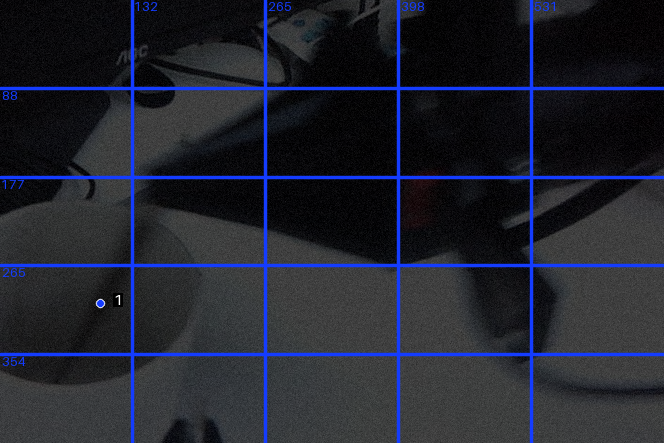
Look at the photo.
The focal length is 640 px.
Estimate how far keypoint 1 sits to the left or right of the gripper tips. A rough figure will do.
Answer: 56 millimetres left
